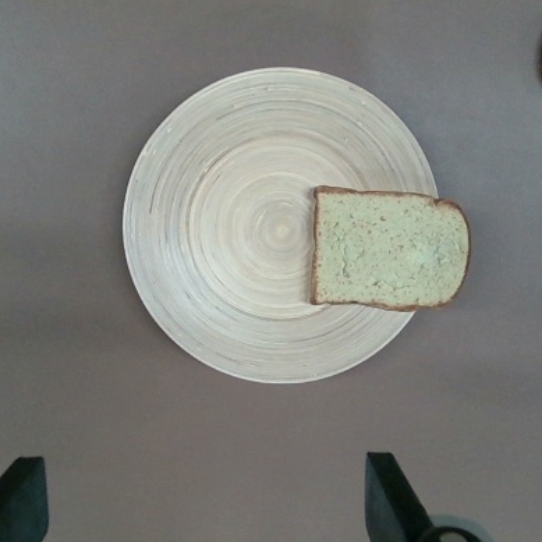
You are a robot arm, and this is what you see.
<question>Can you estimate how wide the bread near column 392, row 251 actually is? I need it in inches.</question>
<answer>5.4 inches.</answer>
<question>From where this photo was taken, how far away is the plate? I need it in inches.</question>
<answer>21.1 inches.</answer>
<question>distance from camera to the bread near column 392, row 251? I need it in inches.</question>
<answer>19.6 inches.</answer>
